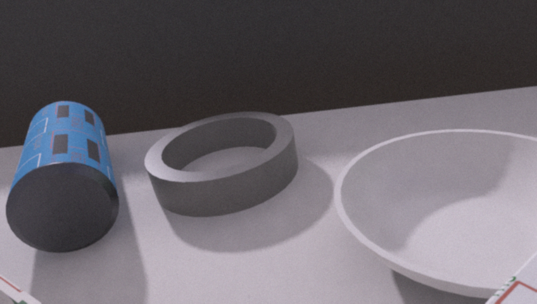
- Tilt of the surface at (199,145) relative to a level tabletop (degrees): 90°
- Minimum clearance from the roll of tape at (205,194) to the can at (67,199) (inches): 0.7 inches
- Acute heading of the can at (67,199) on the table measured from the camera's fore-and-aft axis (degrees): 20°
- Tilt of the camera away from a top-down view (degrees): 63°
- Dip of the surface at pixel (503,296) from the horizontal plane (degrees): 0°
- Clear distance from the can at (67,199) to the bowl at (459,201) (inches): 4.6 inches
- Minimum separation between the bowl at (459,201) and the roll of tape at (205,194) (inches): 1.8 inches
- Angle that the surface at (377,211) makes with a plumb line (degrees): 54°
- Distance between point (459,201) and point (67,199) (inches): 7.7 inches
